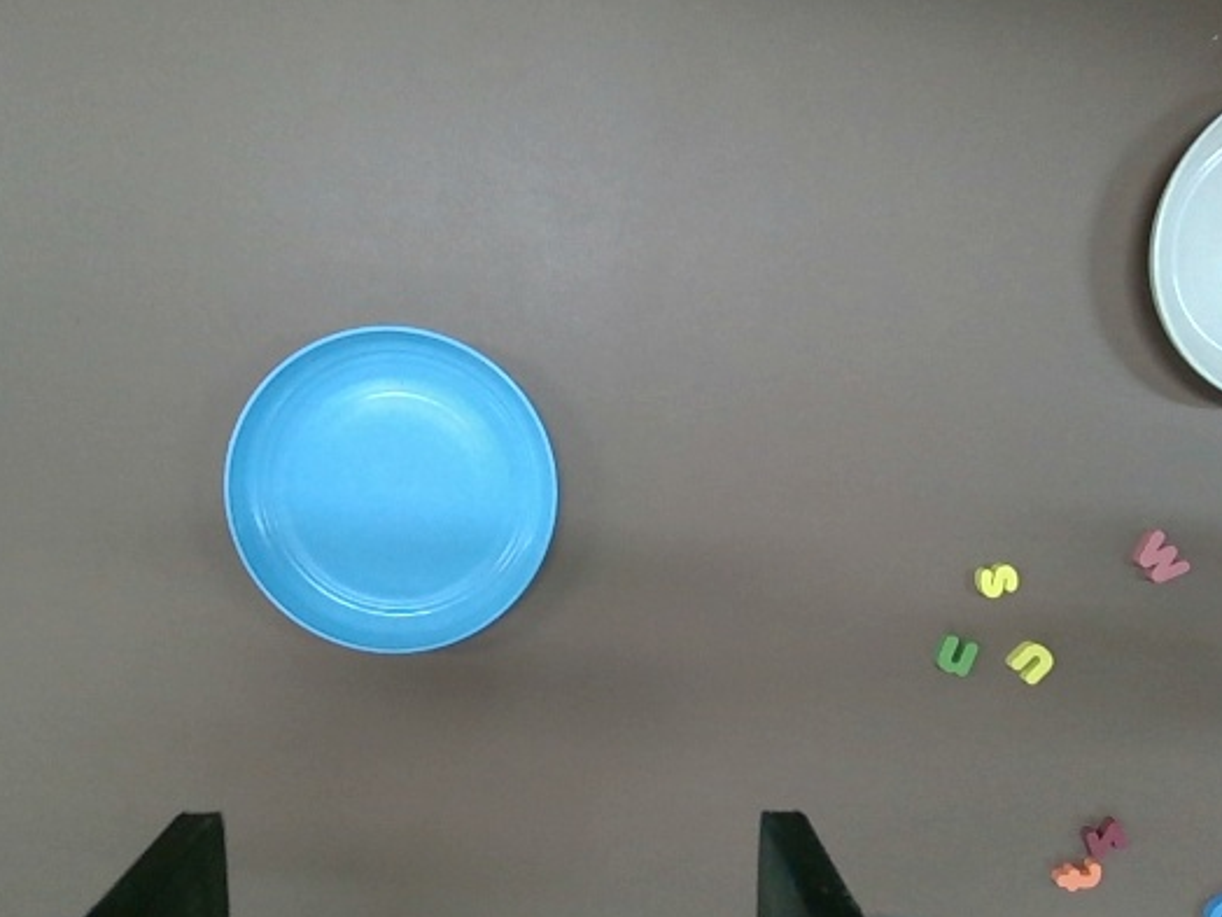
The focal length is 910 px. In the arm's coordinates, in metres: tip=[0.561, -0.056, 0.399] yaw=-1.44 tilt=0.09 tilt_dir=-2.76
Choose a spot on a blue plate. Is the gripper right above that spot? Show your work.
Blue plate: pixel (390, 491)
Spot straight below the gripper: (522, 477)
Error right in the image ≈ -0.081 m
Error up in the image ≈ -0.007 m
Image right, in the arm's axes = (cos(yaw), sin(yaw)) = (cos(-1.44), sin(-1.44)) = (0.130, -0.991)
Image up, in the arm's axes = (-sin(yaw), cos(yaw)) = (0.991, 0.130)
Move = error right × image right + error up × image up = -0.081 × (0.130, -0.991) + (-0.007) × (0.991, 0.130) = (-0.017, 0.079) m
Goal = tip + move = (0.561, -0.056) + (-0.017, 0.079) = (0.544, 0.023) m
Length of the move = √((-0.017)² + 0.079²) = 0.081 m
Lined up (within 0.02 m)? 0.081 ≥ 0.02, so no
